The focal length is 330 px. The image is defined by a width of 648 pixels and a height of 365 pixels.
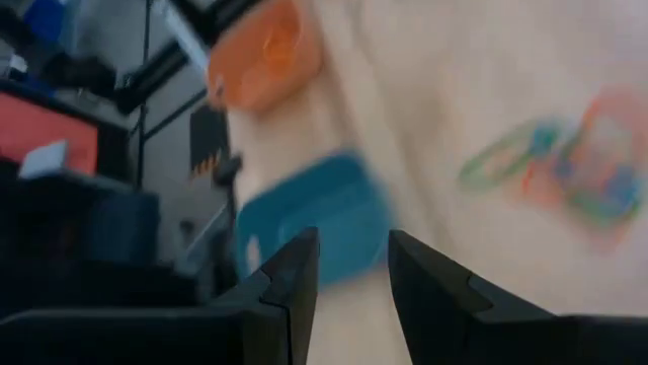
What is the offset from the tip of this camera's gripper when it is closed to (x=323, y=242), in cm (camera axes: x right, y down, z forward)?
(-1.2, 4.2, 23.4)

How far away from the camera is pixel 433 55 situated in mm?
332

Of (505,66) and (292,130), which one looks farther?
(292,130)

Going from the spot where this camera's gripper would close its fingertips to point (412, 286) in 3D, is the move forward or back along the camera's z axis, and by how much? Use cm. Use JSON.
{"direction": "back", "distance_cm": 2.6}

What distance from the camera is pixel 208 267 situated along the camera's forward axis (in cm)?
35.4

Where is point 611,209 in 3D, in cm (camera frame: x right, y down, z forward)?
(19.9, 1.7, 22.5)

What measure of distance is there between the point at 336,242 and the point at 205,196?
1611 millimetres

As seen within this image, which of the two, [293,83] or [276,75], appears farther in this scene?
[276,75]

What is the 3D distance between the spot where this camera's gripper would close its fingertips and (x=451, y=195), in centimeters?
20.4

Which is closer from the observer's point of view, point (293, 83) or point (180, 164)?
point (293, 83)

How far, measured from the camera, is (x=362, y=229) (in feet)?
1.058

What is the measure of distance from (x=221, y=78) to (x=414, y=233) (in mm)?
338

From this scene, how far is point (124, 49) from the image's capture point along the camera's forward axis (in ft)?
9.217

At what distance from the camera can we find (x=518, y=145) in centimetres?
26.8

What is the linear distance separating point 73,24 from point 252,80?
13.803 ft

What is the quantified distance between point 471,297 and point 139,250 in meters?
1.230

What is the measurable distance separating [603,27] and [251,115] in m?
0.386

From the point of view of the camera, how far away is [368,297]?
0.994ft

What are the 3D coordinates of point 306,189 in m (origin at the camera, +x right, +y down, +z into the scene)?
(-0.019, 0.004, 0.333)

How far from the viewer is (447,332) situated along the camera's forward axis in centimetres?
6.6

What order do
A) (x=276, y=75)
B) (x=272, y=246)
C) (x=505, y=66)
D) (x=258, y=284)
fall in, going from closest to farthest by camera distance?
(x=258, y=284) → (x=505, y=66) → (x=272, y=246) → (x=276, y=75)

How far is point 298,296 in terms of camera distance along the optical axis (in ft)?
0.217

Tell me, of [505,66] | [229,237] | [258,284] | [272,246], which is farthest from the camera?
[229,237]

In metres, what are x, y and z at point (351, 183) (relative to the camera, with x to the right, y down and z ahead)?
(0.027, -0.002, 0.334)

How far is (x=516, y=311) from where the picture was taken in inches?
2.27

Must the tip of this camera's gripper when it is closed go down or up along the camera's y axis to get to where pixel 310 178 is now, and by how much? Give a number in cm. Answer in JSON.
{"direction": "up", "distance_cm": 2.4}

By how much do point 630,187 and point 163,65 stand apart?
27.16 inches
